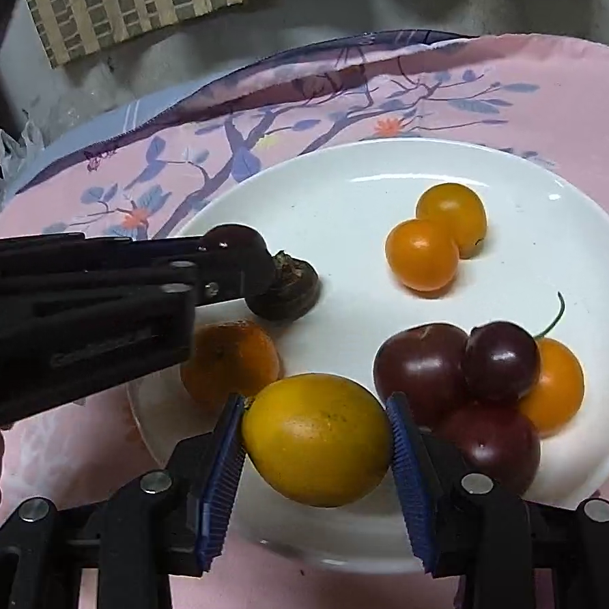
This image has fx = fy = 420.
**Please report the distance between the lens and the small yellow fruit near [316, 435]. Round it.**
10 cm

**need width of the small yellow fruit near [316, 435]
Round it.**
4 cm

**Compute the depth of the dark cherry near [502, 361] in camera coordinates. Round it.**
11 cm

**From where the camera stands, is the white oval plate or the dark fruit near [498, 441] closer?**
the dark fruit

